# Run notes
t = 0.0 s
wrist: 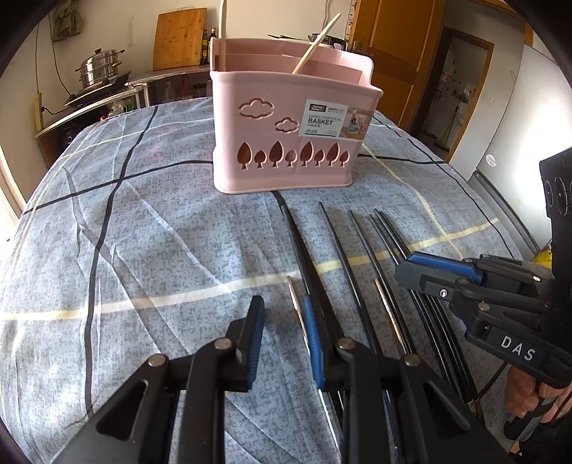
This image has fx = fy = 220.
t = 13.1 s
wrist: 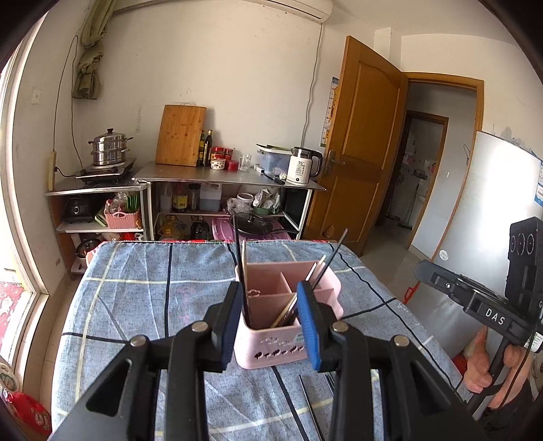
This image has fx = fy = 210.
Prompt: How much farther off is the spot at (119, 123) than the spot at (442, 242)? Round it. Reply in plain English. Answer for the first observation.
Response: With the spot at (442, 242) set to zero depth, the spot at (119, 123) sits at 11 cm.

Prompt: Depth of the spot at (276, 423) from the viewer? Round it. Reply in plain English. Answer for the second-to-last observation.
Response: The z-distance from the camera to the spot at (276, 423) is 9 cm.

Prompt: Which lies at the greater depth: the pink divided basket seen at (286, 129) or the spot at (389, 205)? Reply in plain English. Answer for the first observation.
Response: Between the pink divided basket seen at (286, 129) and the spot at (389, 205), the more distant from the lens is the spot at (389, 205).

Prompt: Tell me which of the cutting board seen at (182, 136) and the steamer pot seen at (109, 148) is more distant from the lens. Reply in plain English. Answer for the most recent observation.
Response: Between the cutting board seen at (182, 136) and the steamer pot seen at (109, 148), the greater distance from the camera belongs to the cutting board.

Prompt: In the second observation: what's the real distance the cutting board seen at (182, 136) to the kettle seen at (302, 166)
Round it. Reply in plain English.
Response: Going straight from the cutting board seen at (182, 136) to the kettle seen at (302, 166) covers 85 cm.

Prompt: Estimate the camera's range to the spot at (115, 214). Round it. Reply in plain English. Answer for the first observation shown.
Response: The estimated depth of the spot at (115, 214) from the camera is 16 cm.

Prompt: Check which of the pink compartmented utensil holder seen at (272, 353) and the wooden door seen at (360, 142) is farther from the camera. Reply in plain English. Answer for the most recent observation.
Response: Ranking the pink compartmented utensil holder seen at (272, 353) and the wooden door seen at (360, 142) by depth, the farther comes out as the wooden door.

